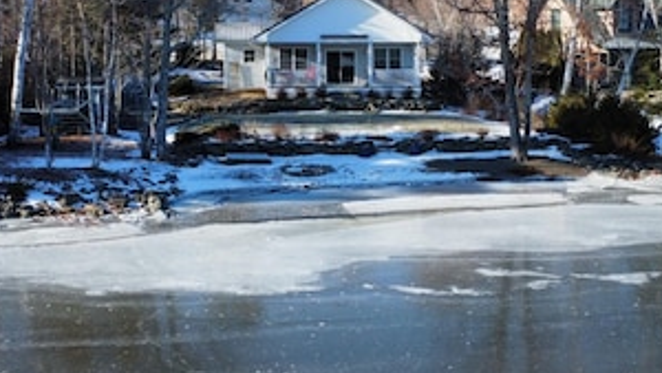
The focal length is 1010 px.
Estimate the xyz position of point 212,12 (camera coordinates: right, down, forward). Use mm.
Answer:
(-3201, -4741, 27321)

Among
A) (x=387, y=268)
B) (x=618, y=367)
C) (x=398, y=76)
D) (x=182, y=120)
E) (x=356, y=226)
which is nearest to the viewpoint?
(x=618, y=367)

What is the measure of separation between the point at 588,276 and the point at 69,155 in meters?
14.2

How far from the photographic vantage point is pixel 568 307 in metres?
9.82

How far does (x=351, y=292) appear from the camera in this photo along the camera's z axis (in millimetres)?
10668

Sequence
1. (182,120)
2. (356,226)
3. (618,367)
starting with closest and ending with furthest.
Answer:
(618,367) < (356,226) < (182,120)

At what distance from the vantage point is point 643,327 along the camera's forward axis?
29.7ft

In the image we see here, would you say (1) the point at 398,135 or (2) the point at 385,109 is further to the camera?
(2) the point at 385,109

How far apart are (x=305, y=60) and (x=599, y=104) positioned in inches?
826

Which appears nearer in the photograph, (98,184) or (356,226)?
(356,226)

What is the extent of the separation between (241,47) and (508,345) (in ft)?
132

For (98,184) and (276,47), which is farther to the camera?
(276,47)

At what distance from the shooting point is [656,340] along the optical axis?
28.2 feet

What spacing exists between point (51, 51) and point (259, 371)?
25.7 meters

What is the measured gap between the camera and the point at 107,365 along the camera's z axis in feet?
26.8

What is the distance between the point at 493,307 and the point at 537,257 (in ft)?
9.02

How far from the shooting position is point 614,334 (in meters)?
8.83

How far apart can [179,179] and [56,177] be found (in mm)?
2442

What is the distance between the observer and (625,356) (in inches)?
322

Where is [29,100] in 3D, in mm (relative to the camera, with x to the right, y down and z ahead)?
(-9232, -2660, 31277)

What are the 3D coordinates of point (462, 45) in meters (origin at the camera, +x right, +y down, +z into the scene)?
(5.54, -5.96, 42.08)

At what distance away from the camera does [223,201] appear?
59.1ft

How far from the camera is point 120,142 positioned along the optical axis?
1005 inches
